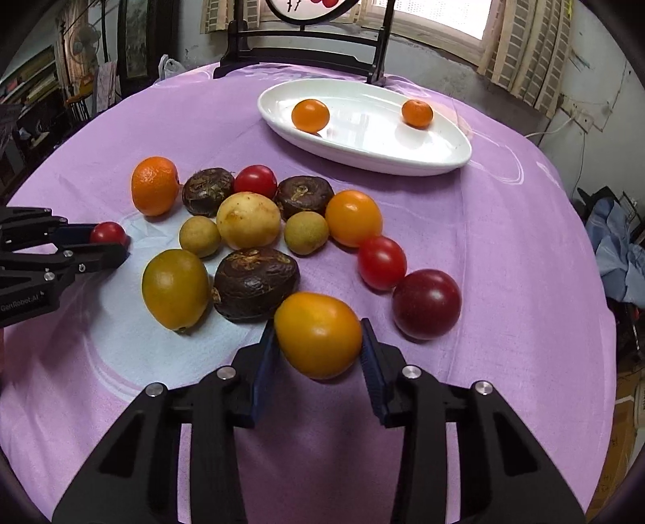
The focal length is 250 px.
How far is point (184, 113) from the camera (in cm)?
27.0
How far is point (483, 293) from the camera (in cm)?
14.7
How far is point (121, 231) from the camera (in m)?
0.138
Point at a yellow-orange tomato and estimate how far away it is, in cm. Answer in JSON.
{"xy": [319, 333], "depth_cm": 9.7}
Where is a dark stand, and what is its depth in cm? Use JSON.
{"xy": [323, 59], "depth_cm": 37.9}
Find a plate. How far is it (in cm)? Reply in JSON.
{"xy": [366, 133], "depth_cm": 25.4}
